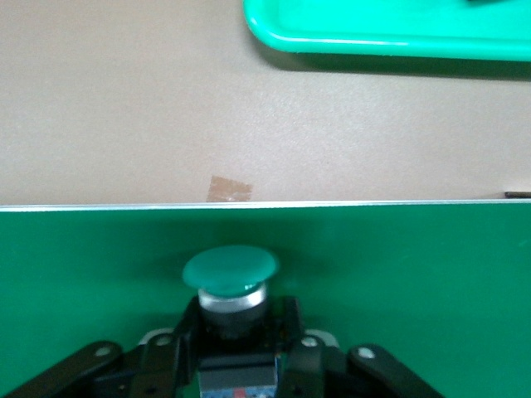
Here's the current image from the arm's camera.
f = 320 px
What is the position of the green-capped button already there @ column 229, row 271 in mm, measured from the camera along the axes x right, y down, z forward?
(-16, 30, 134)
